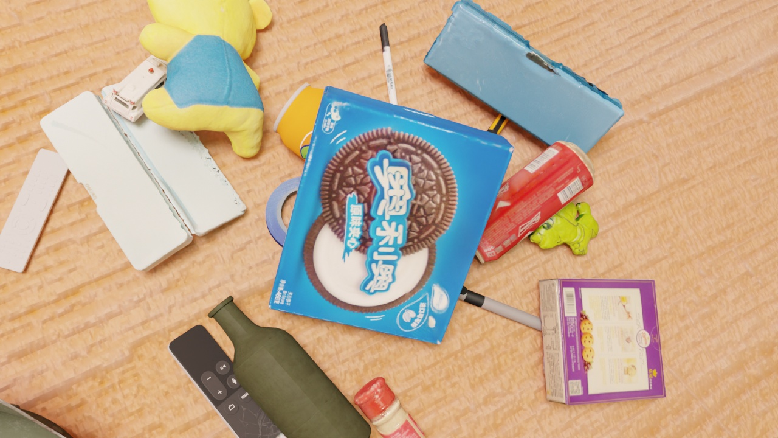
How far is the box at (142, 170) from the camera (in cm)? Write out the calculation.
Endpoints: (87, 91), (188, 245)
Actual size ≈ 19.9 cm
Size in the image = √((188 − 87)² + (245 − 91)²) = 184 px
Focal length ≈ 560 px
Distance from the camera = focal length × actual size ÷ size in the image = 560 × 19.9 ÷ 184 = 60.6 cm
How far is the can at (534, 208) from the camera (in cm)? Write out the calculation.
Endpoints: (475, 253), (591, 162)
Actual size ≈ 17.4 cm
Size in the image = √((591 − 475)² + (253 − 162)²) = 147 px
Distance from the camera = focal length × actual size ÷ size in the image = 560 × 17.4 ÷ 147 = 66.3 cm
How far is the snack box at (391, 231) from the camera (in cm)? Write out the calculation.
Endpoints: (419, 110), (358, 327)
Actual size ≈ 23.7 cm
Size in the image = √((419 − 358)² + (327 − 110)²) = 225 px
Distance from the camera = focal length × actual size ÷ size in the image = 560 × 23.7 ÷ 225 = 59.0 cm
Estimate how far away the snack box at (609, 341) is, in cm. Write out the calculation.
Endpoints: (542, 341), (660, 341)
Actual size ≈ 14.2 cm
Size in the image = 660 − 542 = 118 px
Distance from the camera = focal length × actual size ÷ size in the image = 560 × 14.2 ÷ 118 = 67.4 cm
